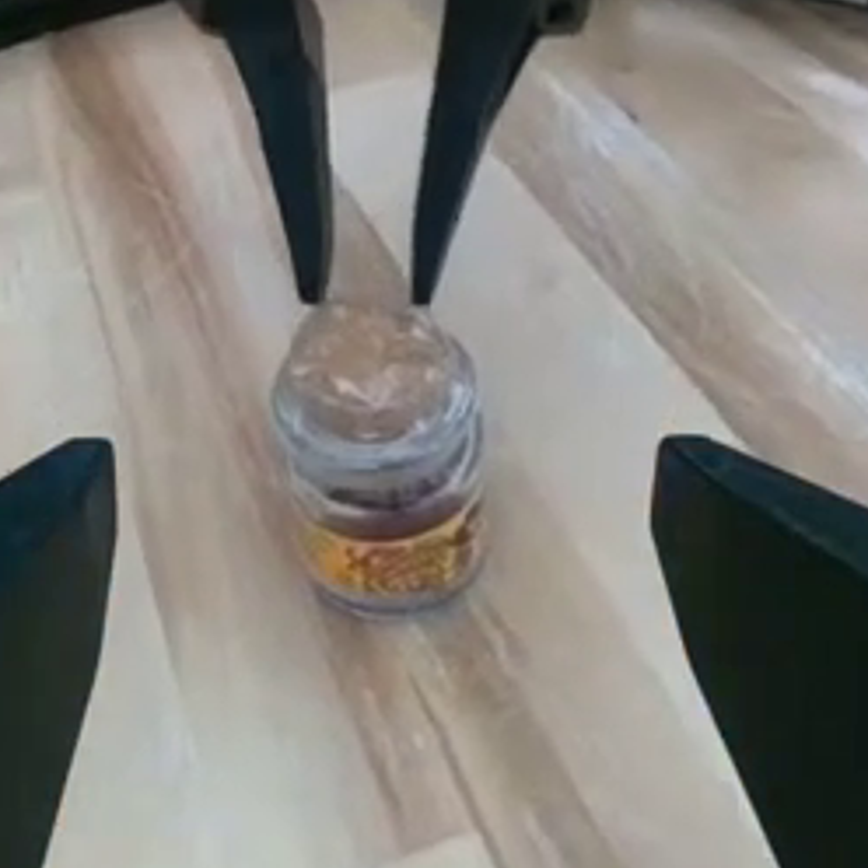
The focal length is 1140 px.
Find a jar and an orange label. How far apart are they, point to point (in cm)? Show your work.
Jar: pixel (379, 425), depth: about 20.4 cm
Orange label: pixel (372, 568), depth: about 22.4 cm
Difference in the image plane: about 3.0 cm
Depth difference = 22.4 - 20.4 = 2.0 cm
Total distance = sqrt(difference in the image plane^2 + depth difference^2) = sqrt(3.0^2 + 2.0^2) = 3.6 cm
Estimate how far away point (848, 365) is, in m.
0.266
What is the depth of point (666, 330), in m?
0.284
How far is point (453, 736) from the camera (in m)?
0.215
